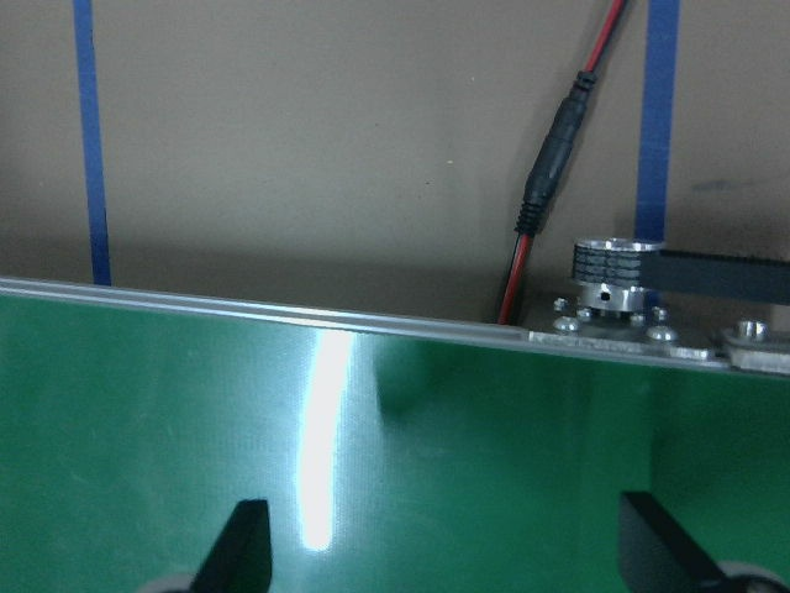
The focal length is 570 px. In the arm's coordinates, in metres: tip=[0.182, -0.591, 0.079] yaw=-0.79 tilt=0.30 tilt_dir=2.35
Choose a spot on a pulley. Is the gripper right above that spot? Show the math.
Pulley: at (619, 266)
Going straight down, the gripper lands at: (450, 488)
Gap right in the picture ≈ 0.048 m
Gap up in the picture ≈ 0.066 m
Picture right, in the arm's axes = (cos(yaw), sin(yaw)) = (cos(-0.79), sin(-0.79)) = (0.704, -0.710)
Picture up, in the arm's axes = (-sin(yaw), cos(yaw)) = (0.710, 0.704)
Move = gap right · picture right + gap up · picture up = 0.048 · (0.704, -0.710) + 0.066 · (0.710, 0.704) = (0.081, 0.012) m
New position = tip + move = (0.182, -0.591) + (0.081, 0.012) = (0.263, -0.579) m
Distance to move = √(0.081² + 0.012²) = 0.082 m
Lined up (within 0.02 m)? 0.082 ≥ 0.02, so no
